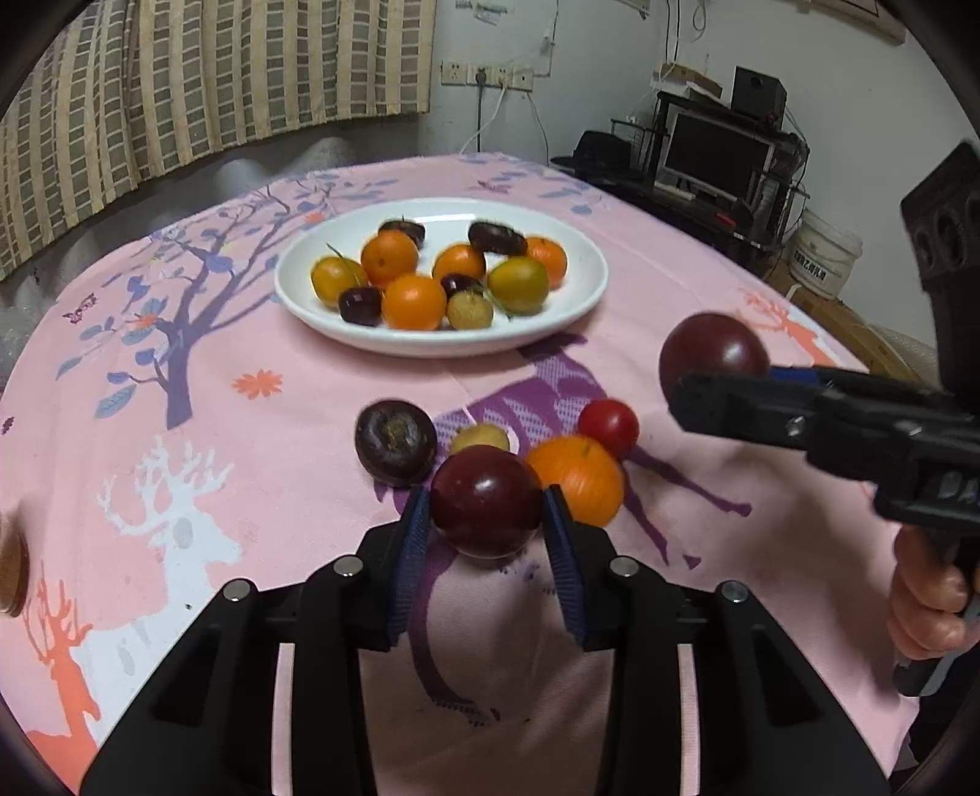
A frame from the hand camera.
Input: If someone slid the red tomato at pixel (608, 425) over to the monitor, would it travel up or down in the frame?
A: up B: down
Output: A
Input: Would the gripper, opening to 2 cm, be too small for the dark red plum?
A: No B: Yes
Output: B
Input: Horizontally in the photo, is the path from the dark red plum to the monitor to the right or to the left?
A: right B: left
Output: A
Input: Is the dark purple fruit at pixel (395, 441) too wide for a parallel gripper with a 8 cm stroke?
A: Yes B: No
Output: B
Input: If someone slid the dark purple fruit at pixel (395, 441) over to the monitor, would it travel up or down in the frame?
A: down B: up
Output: B
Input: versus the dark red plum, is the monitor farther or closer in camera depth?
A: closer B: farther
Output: B
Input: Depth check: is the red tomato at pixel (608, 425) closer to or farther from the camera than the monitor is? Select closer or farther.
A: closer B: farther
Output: A
